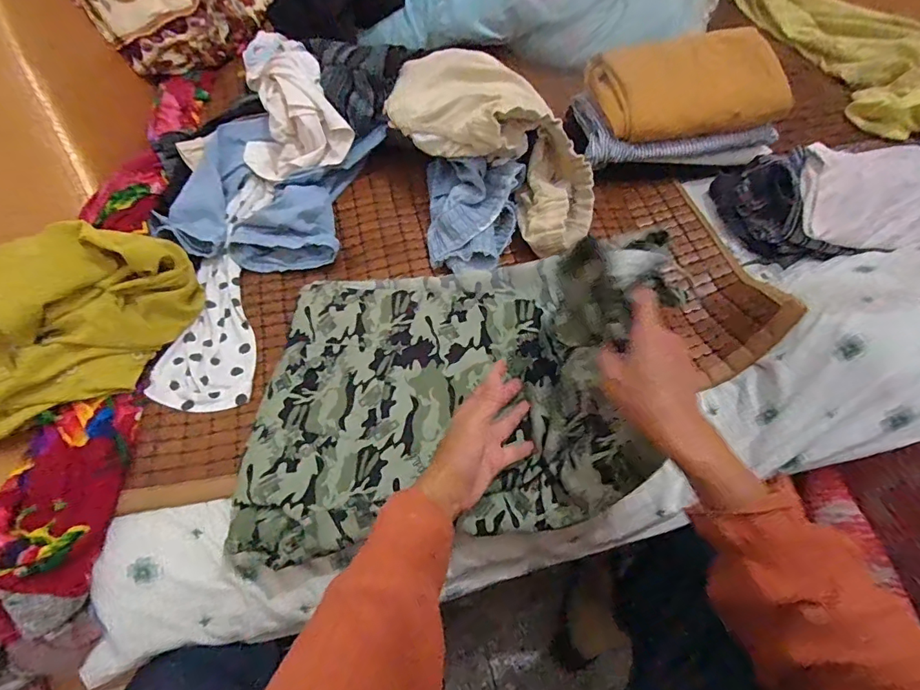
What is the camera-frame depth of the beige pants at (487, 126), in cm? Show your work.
Edge pixels: (403, 64), (589, 228)
Real size across the line of sight ≈ 32.3 cm
Apparent size = √((589 - 403)² + (228 - 64)²) = 248 px
Focal length ≈ 470 px
Distance = focal length × real size / apparent size = 470 × 32.3 / 248 = 61.2 cm
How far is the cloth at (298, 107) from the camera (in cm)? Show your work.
Edge pixels: (275, 32), (275, 182)
Real size across the line of sight ≈ 22.5 cm
Apparent size = 182 - 32 = 150 px
Distance = focal length × real size / apparent size = 470 × 22.5 / 150 = 70.5 cm
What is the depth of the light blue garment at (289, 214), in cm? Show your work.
Edge pixels: (152, 230), (385, 128)
Real size across the line of sight ≈ 35.4 cm
Apparent size = √((385 - 152)² + (230 - 128)²) = 254 px
Distance = focal length × real size / apparent size = 470 × 35.4 / 254 = 65.5 cm
